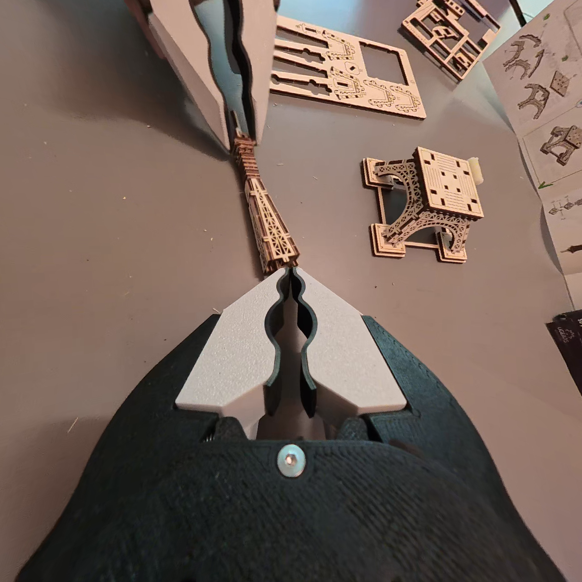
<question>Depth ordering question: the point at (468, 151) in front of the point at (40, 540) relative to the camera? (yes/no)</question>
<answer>no</answer>
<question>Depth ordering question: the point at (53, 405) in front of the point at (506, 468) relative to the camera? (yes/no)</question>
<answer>yes</answer>
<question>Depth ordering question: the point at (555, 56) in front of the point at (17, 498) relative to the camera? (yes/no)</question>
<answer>no</answer>
